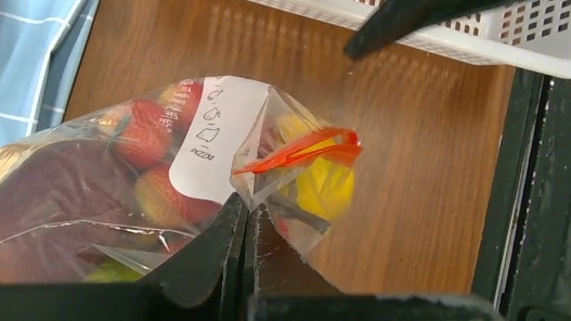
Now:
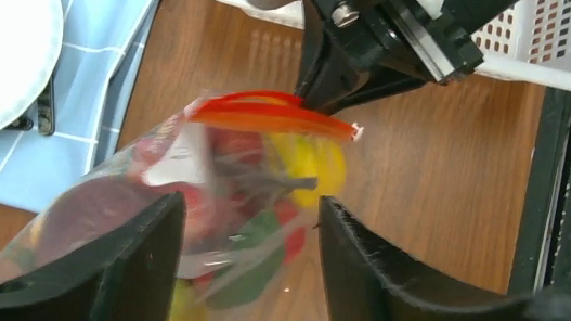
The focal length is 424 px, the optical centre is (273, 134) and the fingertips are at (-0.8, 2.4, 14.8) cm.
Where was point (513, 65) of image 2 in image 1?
[483, 45]
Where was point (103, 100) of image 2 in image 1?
[43, 76]
